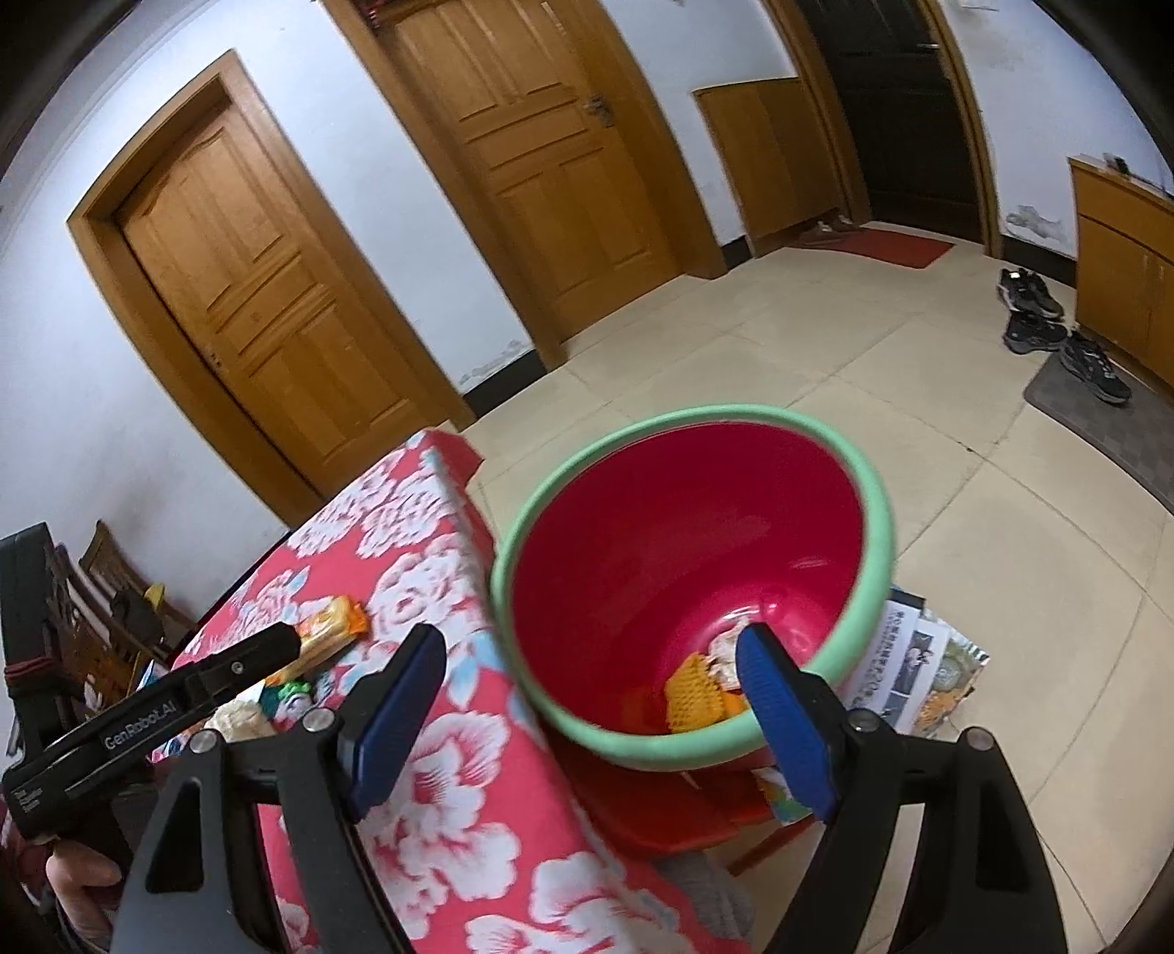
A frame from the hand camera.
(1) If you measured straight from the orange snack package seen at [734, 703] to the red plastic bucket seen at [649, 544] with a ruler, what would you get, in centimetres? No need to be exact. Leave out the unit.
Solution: 17
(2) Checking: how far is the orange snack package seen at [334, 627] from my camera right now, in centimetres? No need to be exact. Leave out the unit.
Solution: 26
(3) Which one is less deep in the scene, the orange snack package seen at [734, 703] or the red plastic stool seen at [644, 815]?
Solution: red plastic stool
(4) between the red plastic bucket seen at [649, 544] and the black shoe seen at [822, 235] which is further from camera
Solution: black shoe
